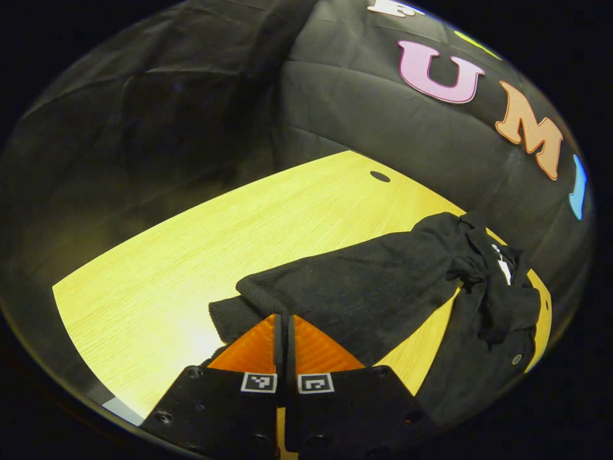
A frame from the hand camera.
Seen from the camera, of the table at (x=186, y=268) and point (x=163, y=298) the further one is the table at (x=186, y=268).
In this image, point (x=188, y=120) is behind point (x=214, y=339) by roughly 248 millimetres.
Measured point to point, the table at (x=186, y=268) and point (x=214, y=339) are 75 millimetres apart.
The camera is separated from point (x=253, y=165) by 712 millimetres.
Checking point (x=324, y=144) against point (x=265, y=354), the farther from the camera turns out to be point (x=324, y=144).
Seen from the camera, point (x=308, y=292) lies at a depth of 163 millimetres.
